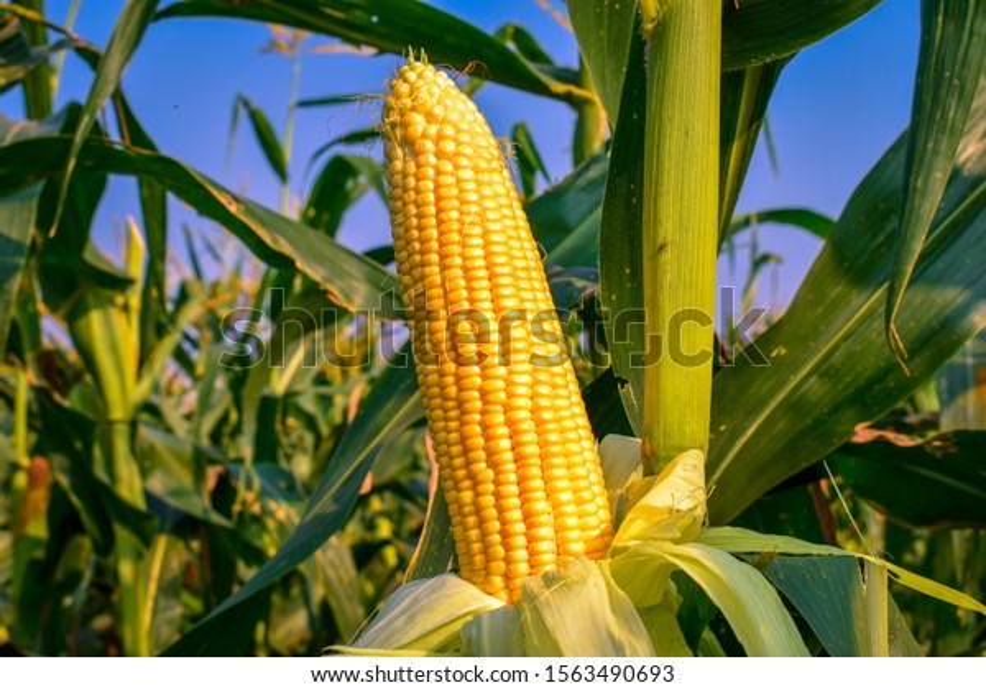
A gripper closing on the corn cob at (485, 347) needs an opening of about 2 in.
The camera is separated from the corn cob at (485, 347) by 19 in.
